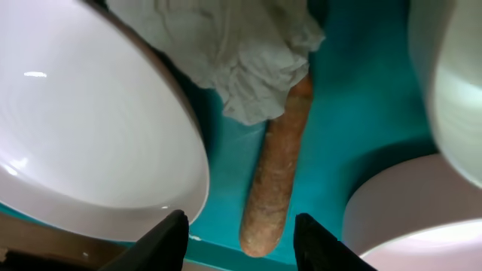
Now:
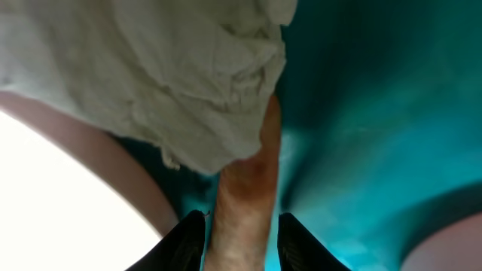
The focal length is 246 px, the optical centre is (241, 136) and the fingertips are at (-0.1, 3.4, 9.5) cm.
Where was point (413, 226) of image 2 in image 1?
[360, 171]
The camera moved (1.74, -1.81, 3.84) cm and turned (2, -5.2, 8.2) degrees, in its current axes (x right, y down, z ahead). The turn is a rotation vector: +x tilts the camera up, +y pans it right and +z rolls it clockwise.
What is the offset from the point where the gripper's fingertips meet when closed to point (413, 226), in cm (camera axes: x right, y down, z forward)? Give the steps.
In image 1: (360, 171)
Lens distortion: small
With the camera's turn undone = (360, 171) rotated by (-2, 5.2, -8.2) degrees = (394, 162)
Shift in y = 162 - 226 = -64 px
Pixels from centre = 162 - 136 = 26 px
Depth = (focal length × move down - pixels from centre × move ahead) / shift = (246 × (-1.81) - 26 × 3.84) / (-64) = (-445.26 - 99.84) / (-64) = -545.1 / (-64) = 8.5 cm
Right of the camera ≈ 6.1 cm
Down from the camera ≈ 3.2 cm
Offset = (right, down, depth) - fingertips = (6.1, 3.2, 8.5) - (-0.1, 3.4, 9.5) = (6.2, -0.2, -1.0) cm
Between the fingers? no
